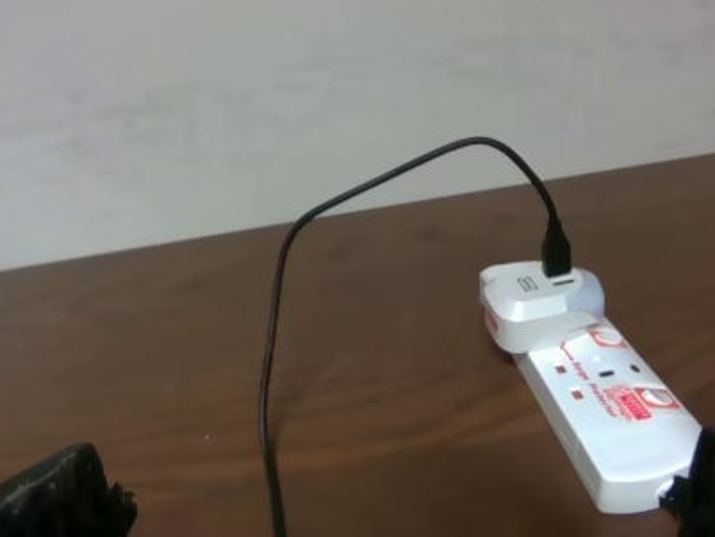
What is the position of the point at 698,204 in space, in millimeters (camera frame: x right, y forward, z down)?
(321, 529, -61)

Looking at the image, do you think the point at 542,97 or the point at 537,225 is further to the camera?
the point at 542,97

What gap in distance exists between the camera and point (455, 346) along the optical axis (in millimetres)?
400

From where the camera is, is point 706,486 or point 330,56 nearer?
point 706,486

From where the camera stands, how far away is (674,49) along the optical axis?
573mm

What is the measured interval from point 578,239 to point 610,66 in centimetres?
20.2

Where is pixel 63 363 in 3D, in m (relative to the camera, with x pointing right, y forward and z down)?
(-0.230, 0.462, 0.074)

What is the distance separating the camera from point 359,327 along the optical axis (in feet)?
1.44

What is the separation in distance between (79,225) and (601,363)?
1.723ft

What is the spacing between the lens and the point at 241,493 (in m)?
0.32

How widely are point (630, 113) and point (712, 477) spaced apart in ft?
1.98

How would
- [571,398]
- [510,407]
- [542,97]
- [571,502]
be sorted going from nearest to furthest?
[571,502] → [571,398] → [510,407] → [542,97]

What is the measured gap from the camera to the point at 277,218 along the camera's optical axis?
62.7 centimetres

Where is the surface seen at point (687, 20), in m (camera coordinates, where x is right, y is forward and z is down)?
(0.329, 0.561, -0.247)

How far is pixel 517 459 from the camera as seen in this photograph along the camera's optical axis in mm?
307

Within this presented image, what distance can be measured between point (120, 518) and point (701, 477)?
9.2cm

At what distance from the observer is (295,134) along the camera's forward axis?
23.09 inches

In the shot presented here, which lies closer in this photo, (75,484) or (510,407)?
(75,484)

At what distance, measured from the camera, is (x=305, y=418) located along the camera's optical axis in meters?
0.36

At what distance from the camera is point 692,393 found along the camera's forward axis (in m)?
0.33

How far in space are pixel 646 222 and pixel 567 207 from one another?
0.08m

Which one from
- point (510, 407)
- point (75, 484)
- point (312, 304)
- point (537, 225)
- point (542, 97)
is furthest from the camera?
point (542, 97)

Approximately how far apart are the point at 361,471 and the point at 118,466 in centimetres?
15.1
